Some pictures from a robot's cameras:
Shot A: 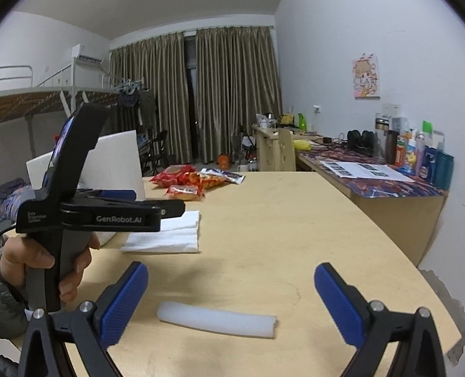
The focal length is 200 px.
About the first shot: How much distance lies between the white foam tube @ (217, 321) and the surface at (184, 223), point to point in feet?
roughly 0.6 feet
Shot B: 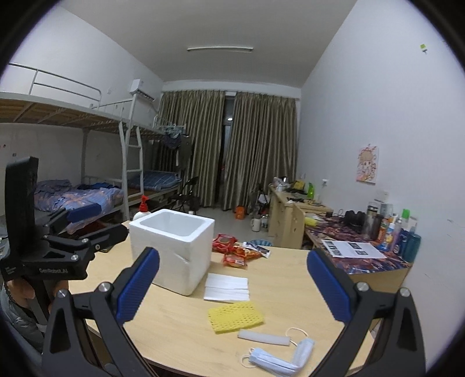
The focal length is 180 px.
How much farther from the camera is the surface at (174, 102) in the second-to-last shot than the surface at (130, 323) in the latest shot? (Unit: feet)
10.3 feet
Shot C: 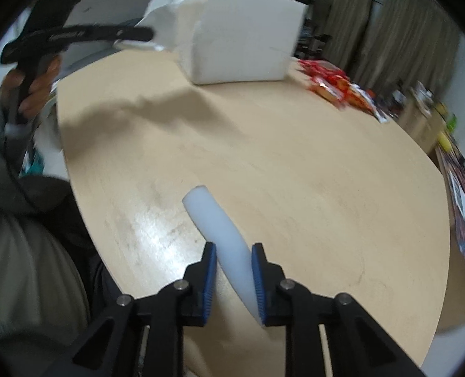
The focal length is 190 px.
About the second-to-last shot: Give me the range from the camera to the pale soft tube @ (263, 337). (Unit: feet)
roughly 0.9 feet
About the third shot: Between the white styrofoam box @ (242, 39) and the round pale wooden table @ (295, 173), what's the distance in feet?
roughly 0.6 feet
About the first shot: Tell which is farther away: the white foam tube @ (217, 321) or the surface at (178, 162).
the surface at (178, 162)
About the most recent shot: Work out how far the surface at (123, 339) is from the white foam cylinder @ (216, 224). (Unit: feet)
roughly 0.3 feet
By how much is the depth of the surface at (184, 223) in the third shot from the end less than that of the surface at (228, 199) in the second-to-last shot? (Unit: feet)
11.8 feet
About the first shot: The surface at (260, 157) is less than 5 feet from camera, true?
no
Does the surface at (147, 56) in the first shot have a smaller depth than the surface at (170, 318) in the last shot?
no
